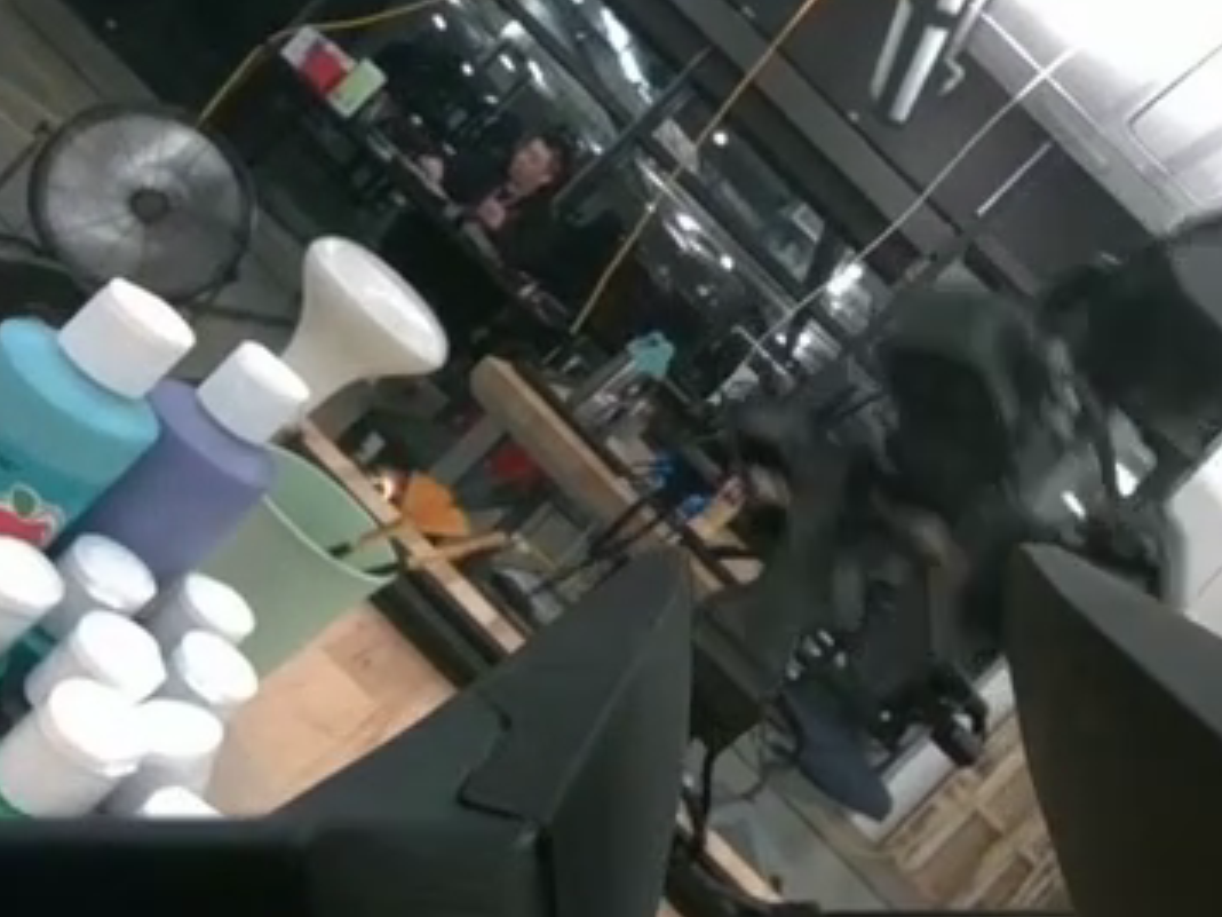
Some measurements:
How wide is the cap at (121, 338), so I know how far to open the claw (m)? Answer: About 0.027 m
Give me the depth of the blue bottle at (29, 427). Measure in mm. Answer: About 289 mm
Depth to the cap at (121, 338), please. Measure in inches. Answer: About 11.9 in
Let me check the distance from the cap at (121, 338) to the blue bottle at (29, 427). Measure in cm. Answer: About 3.2 cm
